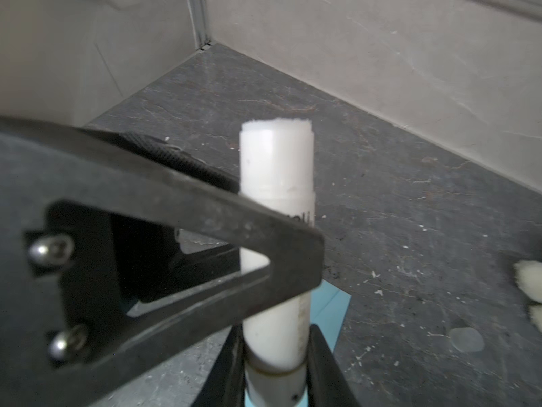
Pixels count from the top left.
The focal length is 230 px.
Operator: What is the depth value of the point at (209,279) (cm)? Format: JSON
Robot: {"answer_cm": 10.2}
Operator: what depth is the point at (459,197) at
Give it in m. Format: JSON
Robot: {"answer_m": 0.417}
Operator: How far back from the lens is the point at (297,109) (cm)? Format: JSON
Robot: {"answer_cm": 51.7}
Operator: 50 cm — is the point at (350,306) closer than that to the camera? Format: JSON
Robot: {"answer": true}
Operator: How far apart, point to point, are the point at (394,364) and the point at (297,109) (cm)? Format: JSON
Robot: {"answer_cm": 46.5}
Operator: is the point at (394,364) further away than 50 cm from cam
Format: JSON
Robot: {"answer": false}
